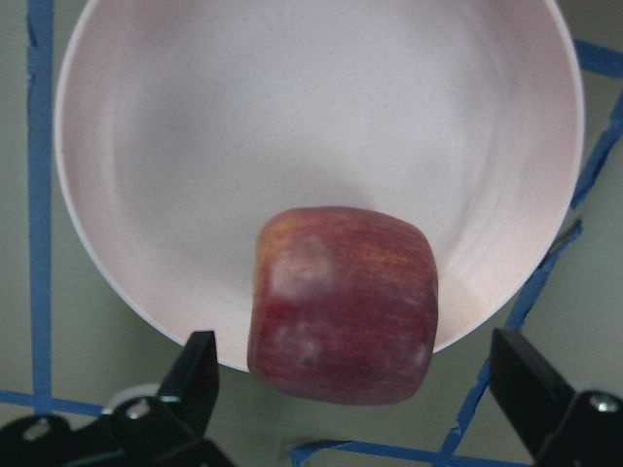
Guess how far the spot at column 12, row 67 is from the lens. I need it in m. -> 0.179
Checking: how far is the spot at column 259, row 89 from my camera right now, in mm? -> 181
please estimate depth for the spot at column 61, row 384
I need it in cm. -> 24.8
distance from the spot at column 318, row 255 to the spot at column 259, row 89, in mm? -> 76
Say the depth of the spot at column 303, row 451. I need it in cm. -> 27.4
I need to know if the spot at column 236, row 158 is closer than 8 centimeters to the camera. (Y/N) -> N
